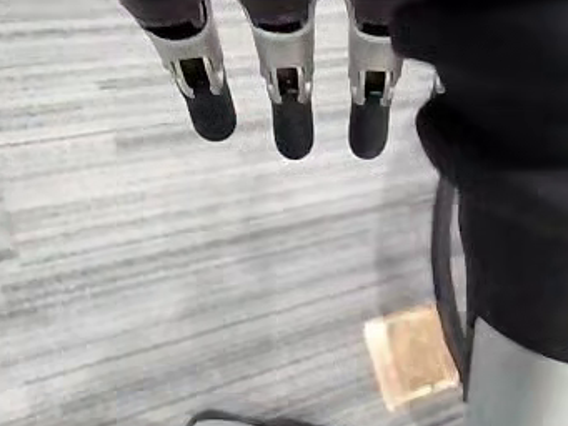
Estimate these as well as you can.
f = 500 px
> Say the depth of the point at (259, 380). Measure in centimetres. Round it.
55 cm.
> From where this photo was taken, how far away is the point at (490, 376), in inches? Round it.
3 in.
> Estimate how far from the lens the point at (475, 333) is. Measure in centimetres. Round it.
7 cm.
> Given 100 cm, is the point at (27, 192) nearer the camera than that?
Yep.
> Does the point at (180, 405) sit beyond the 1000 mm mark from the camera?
Nope.
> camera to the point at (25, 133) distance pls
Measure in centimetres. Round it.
56 cm.
